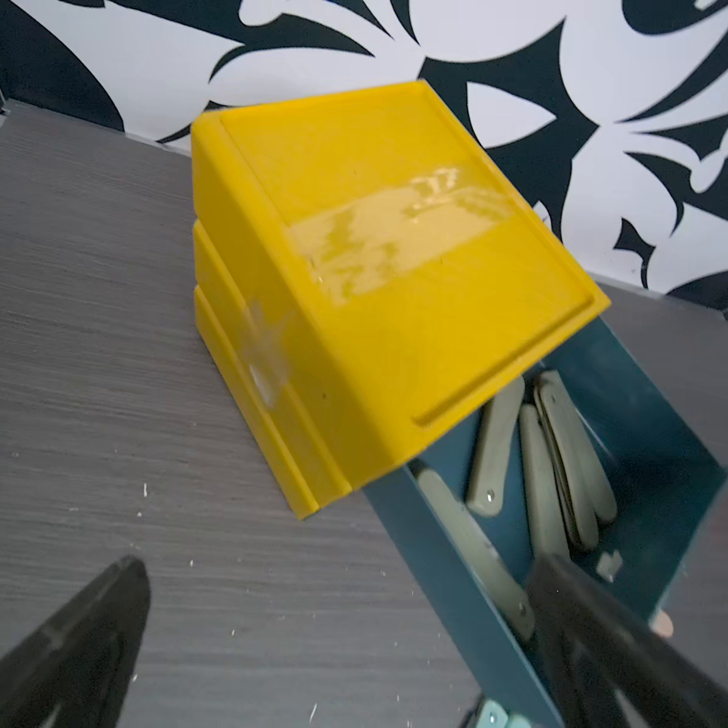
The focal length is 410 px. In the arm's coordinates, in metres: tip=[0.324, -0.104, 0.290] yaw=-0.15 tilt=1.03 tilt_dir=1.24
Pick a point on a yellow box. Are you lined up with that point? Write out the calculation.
Yellow box: pixel (388, 284)
Spot straight below the gripper: (228, 600)
Gap right in the image: about 0.044 m
Gap up in the image: about 0.127 m
Image right, in the arm's axes = (cos(yaw), sin(yaw)) = (cos(-0.15), sin(-0.15)) = (0.989, -0.149)
Image up, in the arm's axes = (-sin(yaw), cos(yaw)) = (0.149, 0.989)
Move = gap right * image right + gap up * image up = 0.044 * (0.989, -0.149) + 0.127 * (0.149, 0.989) = (0.062, 0.119) m
Goal = tip + move = (0.324, -0.104) + (0.062, 0.119) = (0.386, 0.015) m
Distance to move = sqrt(0.062^2 + 0.119^2) = 0.134 m
Lined up (within 0.02 m)? 0.134 >= 0.02, so no
